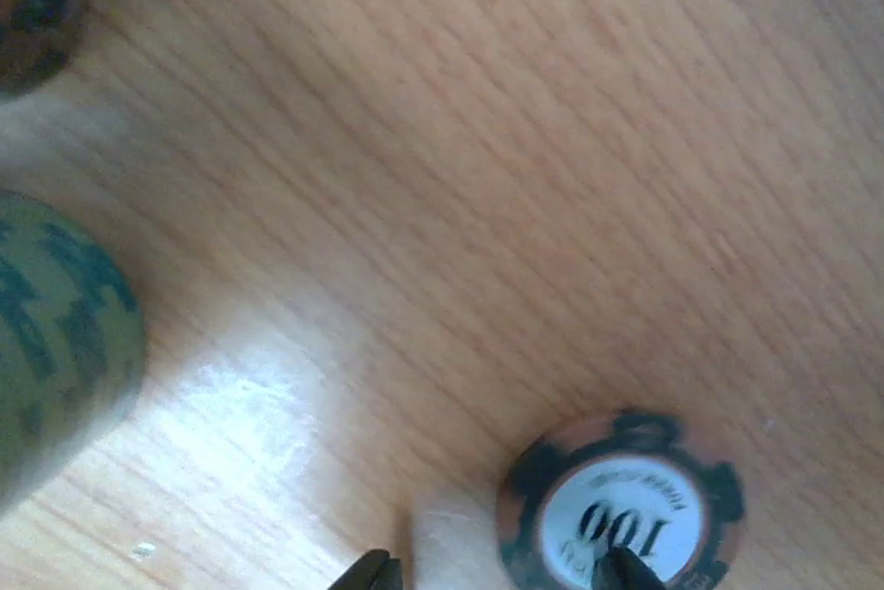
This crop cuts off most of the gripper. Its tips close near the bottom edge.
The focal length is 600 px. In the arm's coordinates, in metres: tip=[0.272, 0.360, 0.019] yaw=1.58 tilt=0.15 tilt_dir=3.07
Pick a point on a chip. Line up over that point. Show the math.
Chip: at (607, 480)
Spot straight below the gripper: (497, 566)
Error right in the image ≈ 0.017 m
Error up in the image ≈ 0.016 m
Image right, in the arm's axes = (cos(yaw), sin(yaw)) = (cos(1.58), sin(1.58)) = (-0.009, 1.000)
Image up, in the arm's axes = (-sin(yaw), cos(yaw)) = (-1.000, -0.009)
Move = error right · image right + error up · image up = 0.017 · (-0.009, 1.000) + 0.016 · (-1.000, -0.009) = (-0.016, 0.017) m
New position = tip + move = (0.272, 0.360) + (-0.016, 0.017) = (0.256, 0.377) m
Length of the move = √((-0.016)² + 0.017²) = 0.023 m
Lined up before moving (within 0.02 m)? 0.023 ≥ 0.02, so no
